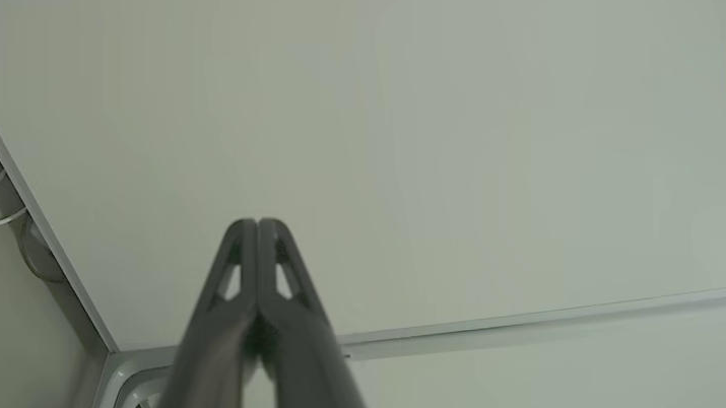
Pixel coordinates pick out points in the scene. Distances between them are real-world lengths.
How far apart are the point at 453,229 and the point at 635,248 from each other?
0.961 ft

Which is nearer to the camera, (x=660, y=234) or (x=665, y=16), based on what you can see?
(x=665, y=16)

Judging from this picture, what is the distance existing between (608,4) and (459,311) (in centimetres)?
51.3

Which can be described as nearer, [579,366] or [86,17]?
[86,17]

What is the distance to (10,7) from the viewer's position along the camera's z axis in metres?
0.52

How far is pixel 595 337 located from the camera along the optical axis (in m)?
0.96

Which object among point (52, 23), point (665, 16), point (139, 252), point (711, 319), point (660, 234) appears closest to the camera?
point (52, 23)

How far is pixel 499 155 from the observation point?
73.1 centimetres

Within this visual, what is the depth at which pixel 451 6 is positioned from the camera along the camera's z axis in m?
0.60

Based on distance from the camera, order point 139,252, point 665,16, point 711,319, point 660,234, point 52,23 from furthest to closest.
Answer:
1. point 711,319
2. point 660,234
3. point 139,252
4. point 665,16
5. point 52,23

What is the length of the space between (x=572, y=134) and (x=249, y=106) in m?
0.44

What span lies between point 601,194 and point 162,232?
655 millimetres

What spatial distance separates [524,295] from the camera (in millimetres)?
896

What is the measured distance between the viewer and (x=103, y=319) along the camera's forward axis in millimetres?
822

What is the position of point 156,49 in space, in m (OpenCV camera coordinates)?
(-0.252, -0.192, 0.576)

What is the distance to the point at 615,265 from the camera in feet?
2.88

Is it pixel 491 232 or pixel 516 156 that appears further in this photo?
pixel 491 232

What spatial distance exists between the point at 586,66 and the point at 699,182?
27.8 centimetres

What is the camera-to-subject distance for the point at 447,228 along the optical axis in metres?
0.80

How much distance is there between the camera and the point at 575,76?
678mm

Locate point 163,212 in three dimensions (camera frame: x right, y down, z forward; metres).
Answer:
(-0.299, 0.013, 0.711)

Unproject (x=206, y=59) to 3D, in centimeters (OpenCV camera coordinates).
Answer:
(-19.3, -18.1, 59.3)

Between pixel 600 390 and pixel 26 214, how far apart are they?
43.78 inches
